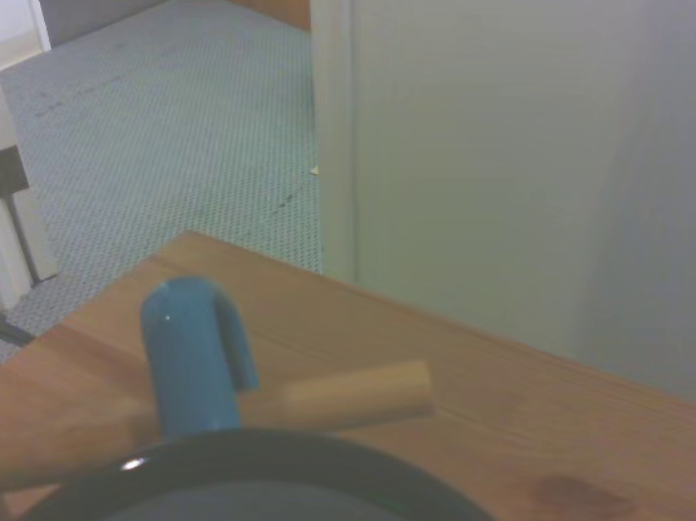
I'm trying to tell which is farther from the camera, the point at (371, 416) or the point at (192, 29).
The point at (192, 29)

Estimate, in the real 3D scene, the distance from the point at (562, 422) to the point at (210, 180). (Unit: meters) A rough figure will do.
Roughly 1.8 m

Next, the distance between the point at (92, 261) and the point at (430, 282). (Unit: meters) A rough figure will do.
Roughly 1.2 m

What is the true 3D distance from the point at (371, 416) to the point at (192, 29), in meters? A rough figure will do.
Roughly 3.0 m

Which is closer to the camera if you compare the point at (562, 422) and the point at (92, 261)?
The point at (562, 422)

